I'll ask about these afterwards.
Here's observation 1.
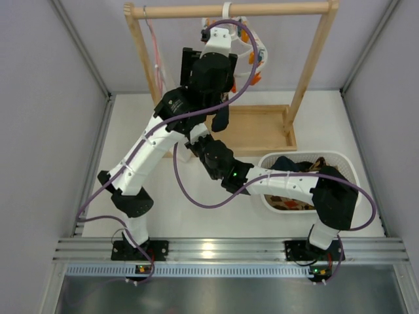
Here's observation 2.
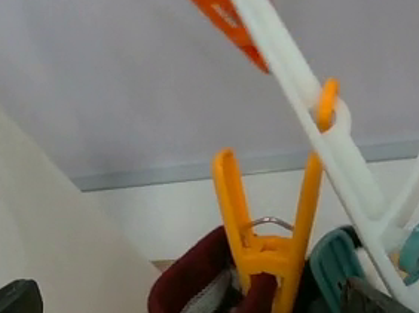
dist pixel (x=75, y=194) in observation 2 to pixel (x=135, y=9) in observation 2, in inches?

7.7

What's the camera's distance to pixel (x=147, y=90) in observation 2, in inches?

25.2

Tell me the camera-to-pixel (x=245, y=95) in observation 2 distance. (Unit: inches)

25.5

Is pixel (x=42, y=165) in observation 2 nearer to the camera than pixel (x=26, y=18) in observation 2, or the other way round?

pixel (x=42, y=165) in observation 2

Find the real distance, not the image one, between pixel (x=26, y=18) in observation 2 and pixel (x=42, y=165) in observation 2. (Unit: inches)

8.0

